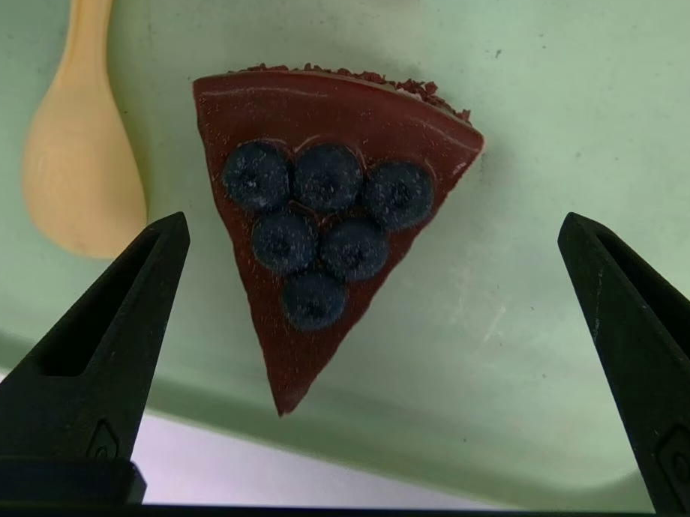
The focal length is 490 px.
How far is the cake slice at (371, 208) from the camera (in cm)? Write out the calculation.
Actual size: about 5.7 cm
Edge pixels: (233, 249), (456, 183)
Apparent size = sqrt((456 - 233)^2 + (249 - 183)^2) = 233 px
Distance = focal length * actual size / apparent size = 490 * 5.7 / 233 = 12.0 cm
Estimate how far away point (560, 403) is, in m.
0.17
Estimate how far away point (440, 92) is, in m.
0.15
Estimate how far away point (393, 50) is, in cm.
14.7
